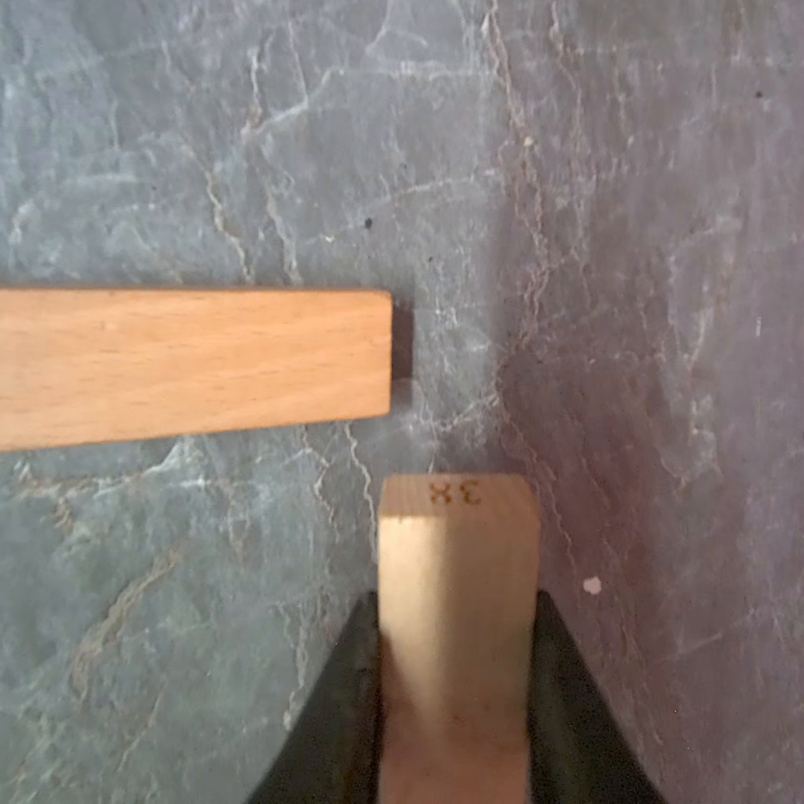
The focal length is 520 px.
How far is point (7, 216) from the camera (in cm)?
9.2
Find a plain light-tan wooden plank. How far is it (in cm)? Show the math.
Position in the image: (32, 366)
Endpoints: (148, 290), (148, 438)
Apparent span = 438 - 290 = 148 px
Physical span ≈ 2.5 cm
Depth = focal length · physical span / apparent span = 520 · 2.5 / 148 = 8.8 cm
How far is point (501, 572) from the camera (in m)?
0.081
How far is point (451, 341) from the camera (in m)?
0.132
